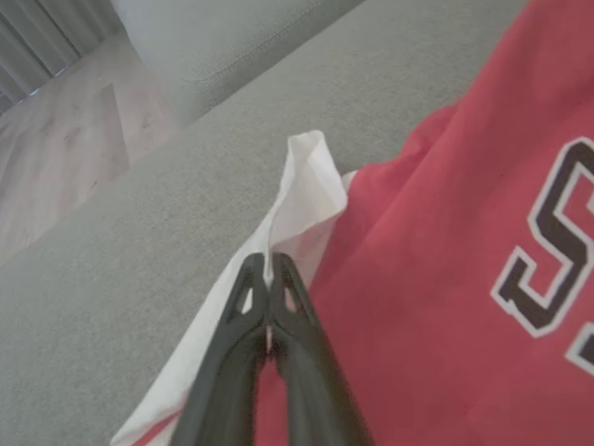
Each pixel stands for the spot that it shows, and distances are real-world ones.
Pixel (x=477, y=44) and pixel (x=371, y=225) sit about 0.148 meters from each other.
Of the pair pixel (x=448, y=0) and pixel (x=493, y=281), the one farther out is pixel (x=448, y=0).
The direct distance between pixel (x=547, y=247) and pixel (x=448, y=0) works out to 0.223 meters.
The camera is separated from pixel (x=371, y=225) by 0.141 meters.
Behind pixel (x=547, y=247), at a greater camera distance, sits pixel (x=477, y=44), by 0.099 meters.
